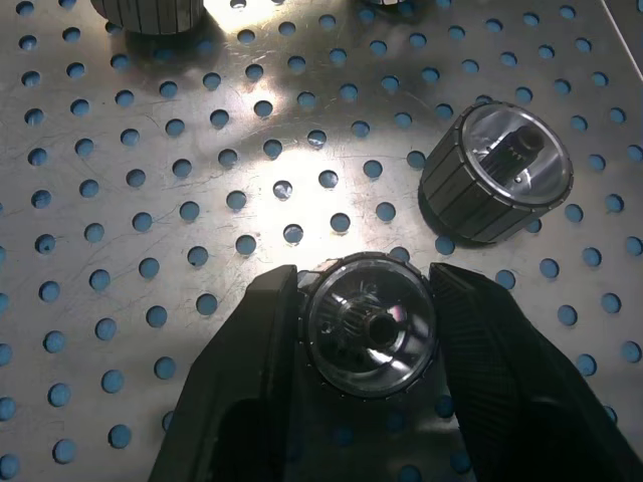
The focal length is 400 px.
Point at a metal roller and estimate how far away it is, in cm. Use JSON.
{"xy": [498, 171], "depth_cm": 10.5}
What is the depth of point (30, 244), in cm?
11.8
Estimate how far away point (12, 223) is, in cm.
12.0
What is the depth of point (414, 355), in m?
0.098
